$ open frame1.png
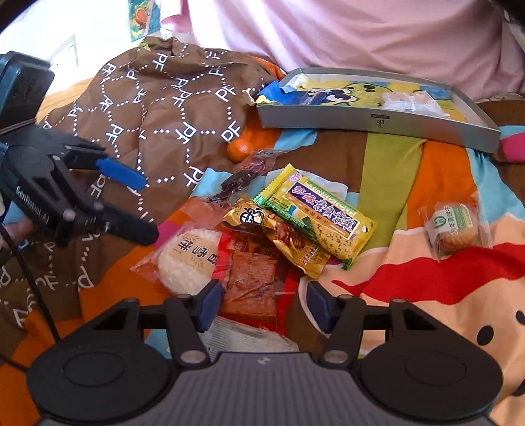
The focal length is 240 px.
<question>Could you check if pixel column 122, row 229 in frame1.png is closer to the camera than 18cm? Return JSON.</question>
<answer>{"result": true}</answer>
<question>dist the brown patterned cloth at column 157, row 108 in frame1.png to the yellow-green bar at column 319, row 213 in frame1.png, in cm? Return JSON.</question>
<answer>{"result_cm": 27.9}</answer>
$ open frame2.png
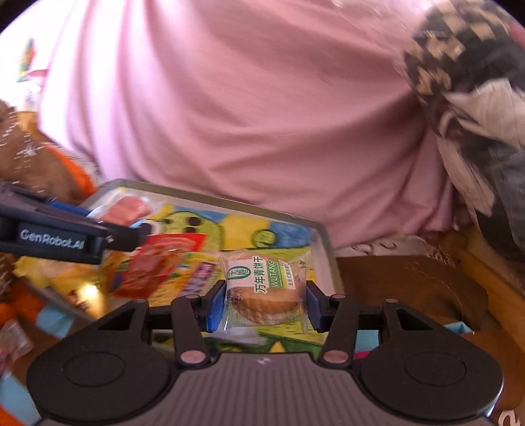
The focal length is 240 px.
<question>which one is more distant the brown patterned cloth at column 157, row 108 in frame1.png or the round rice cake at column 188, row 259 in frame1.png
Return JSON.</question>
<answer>{"result": "brown patterned cloth"}</answer>
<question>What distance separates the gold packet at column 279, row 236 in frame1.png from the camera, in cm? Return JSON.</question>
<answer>{"result_cm": 20.0}</answer>
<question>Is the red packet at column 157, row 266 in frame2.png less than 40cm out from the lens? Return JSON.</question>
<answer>{"result": true}</answer>
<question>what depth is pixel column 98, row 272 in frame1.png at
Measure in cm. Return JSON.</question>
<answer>{"result_cm": 18.2}</answer>
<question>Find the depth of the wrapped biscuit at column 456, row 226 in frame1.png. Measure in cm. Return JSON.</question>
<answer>{"result_cm": 16.9}</answer>
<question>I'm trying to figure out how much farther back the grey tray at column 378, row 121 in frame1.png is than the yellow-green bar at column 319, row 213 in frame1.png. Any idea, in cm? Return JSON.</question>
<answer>{"result_cm": 5.0}</answer>
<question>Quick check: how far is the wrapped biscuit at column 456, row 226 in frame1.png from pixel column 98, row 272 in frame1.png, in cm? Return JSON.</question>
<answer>{"result_cm": 32.7}</answer>
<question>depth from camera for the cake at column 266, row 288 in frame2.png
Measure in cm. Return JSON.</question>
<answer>{"result_cm": 12.5}</answer>
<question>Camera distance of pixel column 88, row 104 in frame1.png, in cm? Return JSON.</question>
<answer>{"result_cm": 30.0}</answer>
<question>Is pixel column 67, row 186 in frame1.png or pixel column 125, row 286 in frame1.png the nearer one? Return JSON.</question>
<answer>{"result": "pixel column 67, row 186 in frame1.png"}</answer>
